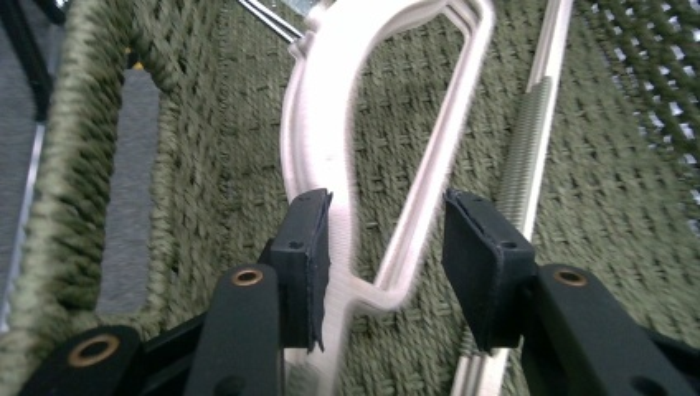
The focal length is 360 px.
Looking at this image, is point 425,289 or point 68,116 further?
point 425,289

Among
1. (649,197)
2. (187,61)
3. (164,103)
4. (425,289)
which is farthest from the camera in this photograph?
(649,197)

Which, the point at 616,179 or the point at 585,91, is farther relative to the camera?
the point at 585,91

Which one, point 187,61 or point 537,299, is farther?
point 187,61

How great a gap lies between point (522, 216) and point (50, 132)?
19.0cm

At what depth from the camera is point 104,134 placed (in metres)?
0.083

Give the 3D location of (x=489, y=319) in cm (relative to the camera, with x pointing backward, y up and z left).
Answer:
(-7.7, -2.6, -3.0)

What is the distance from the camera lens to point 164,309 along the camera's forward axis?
107mm

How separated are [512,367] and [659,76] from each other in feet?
0.606

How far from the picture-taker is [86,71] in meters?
0.079

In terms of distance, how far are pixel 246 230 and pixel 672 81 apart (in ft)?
0.815

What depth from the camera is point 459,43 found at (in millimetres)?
235

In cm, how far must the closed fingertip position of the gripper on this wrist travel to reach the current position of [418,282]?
7.8

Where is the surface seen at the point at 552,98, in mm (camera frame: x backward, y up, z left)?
(-216, 61, -123)

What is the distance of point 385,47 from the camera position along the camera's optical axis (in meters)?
0.233

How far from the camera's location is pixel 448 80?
0.224 metres

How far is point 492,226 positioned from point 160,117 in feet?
0.392

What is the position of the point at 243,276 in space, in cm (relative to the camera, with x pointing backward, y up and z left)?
(-7.3, -1.6, 2.2)

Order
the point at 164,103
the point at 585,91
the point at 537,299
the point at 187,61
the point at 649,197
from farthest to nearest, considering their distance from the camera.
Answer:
the point at 585,91, the point at 649,197, the point at 187,61, the point at 164,103, the point at 537,299

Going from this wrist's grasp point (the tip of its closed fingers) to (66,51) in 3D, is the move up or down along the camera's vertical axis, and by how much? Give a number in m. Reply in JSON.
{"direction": "up", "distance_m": 0.040}

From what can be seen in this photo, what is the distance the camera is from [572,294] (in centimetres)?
6.3

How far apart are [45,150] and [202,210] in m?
0.087

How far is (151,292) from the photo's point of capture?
107mm

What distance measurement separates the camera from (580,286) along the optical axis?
66mm

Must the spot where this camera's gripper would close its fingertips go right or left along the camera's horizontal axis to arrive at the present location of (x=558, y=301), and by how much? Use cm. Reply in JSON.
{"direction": "right", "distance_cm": 2.7}

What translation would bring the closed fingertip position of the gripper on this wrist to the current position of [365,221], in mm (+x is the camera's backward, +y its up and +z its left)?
(-76, -5, 2)

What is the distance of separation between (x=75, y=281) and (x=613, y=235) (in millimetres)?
229
